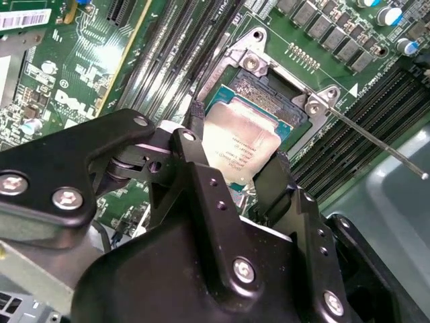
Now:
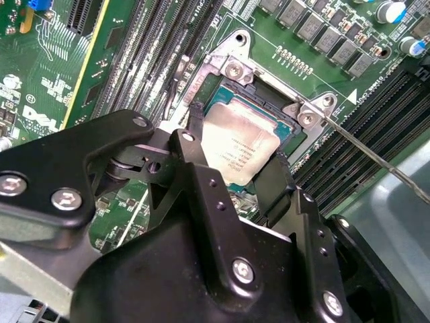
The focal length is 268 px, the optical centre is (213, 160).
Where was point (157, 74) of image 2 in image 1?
[182, 64]
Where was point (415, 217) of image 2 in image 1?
[406, 197]
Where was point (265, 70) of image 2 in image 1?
[277, 64]
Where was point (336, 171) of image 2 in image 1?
[337, 157]
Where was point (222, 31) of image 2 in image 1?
[241, 28]
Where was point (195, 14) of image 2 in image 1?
[219, 12]
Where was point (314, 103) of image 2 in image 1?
[320, 95]
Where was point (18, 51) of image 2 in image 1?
[57, 40]
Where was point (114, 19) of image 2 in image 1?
[152, 14]
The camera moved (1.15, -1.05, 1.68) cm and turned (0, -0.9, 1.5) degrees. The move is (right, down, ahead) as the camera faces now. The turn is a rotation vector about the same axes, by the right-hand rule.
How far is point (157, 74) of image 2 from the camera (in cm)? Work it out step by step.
Same point in image 1: (182, 64)
Lens distortion: small
With the camera's turn undone = (182, 64) rotated by (0, 0.9, -1.5) degrees = (184, 65)
Disparity in x = 184 - 157 = 27 px
Pixels from centre = 184 - 213 = -29 px
Depth = (focal length * move right - pixels from centre * move ahead) / disparity = (268 * 1.15 - (-29) * 1.68) / 27 = (308.2 - (-48.72)) / 27 = 356.92 / 27 = 13.2 cm
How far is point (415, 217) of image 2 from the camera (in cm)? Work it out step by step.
Same point in image 1: (406, 197)
Lens distortion: small
With the camera's turn undone = (406, 197) rotated by (0, 0.9, -1.5) degrees = (413, 192)
Disparity in y = 192 - 217 = -25 px
Pixels from centre = 192 - 160 = 32 px
Depth = (focal length * move down - pixels from centre * move ahead) / disparity = (268 * (-1.05) - 32 * 1.68) / (-25) = (-281.4 - 53.76) / (-25) = -335.16 / (-25) = 13.4 cm
